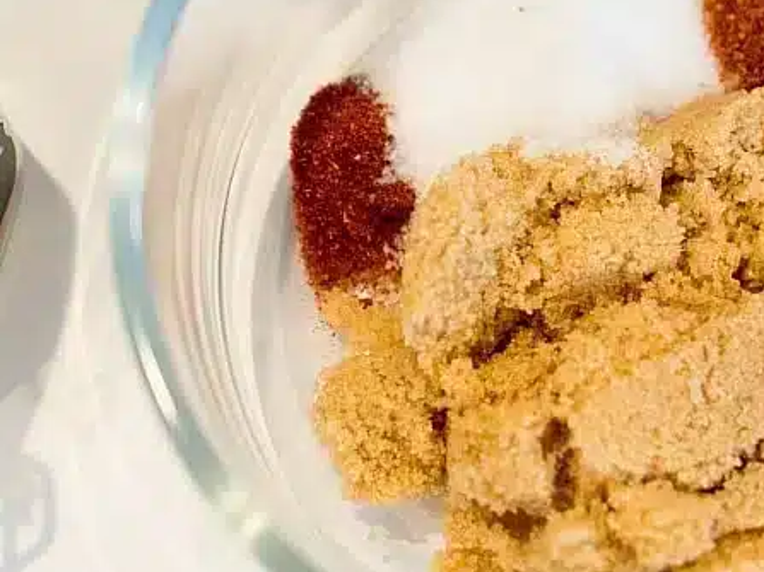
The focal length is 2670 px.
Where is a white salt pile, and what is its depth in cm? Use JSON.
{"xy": [546, 53], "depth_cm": 38.8}
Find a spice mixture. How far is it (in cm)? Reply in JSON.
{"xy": [686, 333], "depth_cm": 35.0}
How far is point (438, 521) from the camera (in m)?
0.364
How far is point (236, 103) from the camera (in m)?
0.387
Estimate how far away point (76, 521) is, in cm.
36.4
